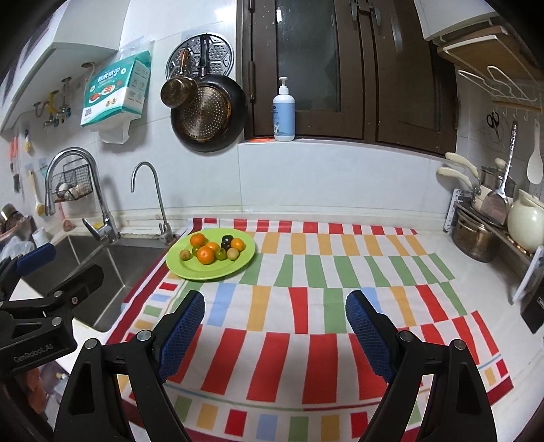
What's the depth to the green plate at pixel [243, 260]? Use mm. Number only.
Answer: 452
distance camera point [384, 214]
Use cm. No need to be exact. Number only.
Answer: 59
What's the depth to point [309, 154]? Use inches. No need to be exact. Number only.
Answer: 21
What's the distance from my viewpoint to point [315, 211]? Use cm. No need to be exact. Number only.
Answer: 61
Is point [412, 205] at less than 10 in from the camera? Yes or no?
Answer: No.
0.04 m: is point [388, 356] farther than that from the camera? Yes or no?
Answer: Yes.
